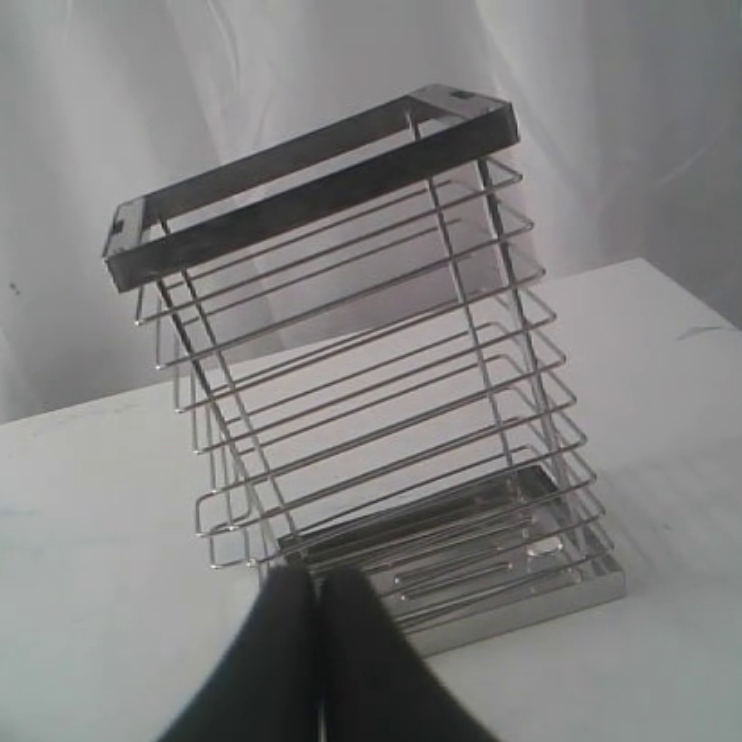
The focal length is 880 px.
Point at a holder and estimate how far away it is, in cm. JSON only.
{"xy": [358, 378], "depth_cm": 64.7}
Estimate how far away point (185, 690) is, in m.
0.408
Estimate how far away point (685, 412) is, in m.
0.509
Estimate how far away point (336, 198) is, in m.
0.304
